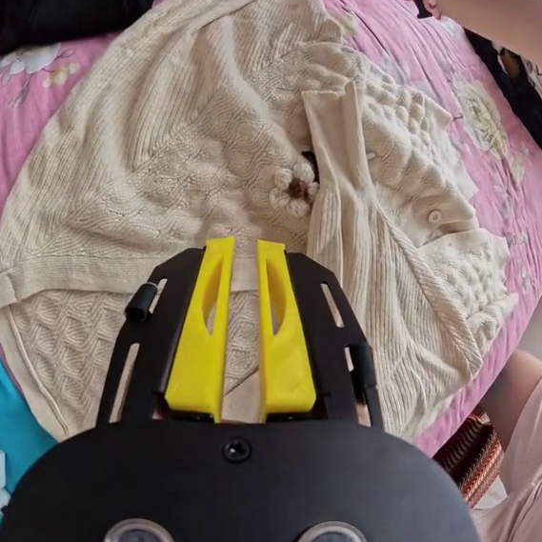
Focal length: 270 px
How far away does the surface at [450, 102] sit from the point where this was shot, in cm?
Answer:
37.0
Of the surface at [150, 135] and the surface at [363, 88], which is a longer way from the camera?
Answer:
surface at [363, 88]
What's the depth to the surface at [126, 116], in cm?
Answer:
19.6
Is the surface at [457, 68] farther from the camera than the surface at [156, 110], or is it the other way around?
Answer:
surface at [457, 68]
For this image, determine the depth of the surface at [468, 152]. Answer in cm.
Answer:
38.2
